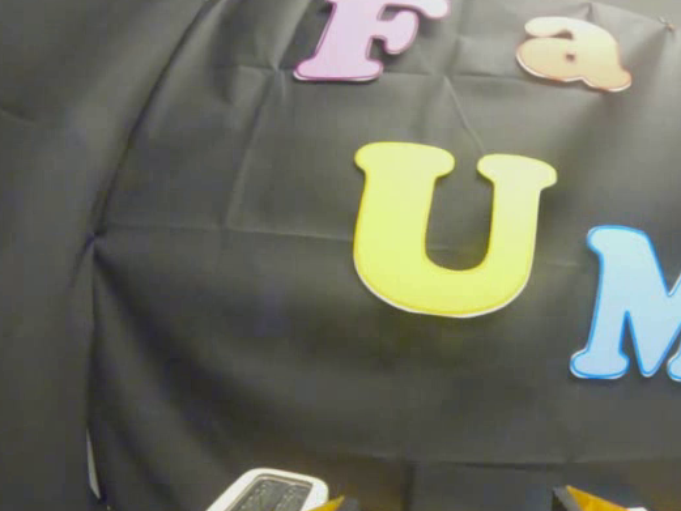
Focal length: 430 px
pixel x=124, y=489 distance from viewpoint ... 69.8 cm
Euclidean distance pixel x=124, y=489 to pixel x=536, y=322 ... 94.8 cm
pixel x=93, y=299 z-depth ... 71.4 cm
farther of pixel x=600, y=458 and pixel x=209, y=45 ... pixel x=209, y=45
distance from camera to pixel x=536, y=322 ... 64.8 cm
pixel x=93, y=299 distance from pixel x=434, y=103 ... 77.6 cm
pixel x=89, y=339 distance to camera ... 69.1 cm
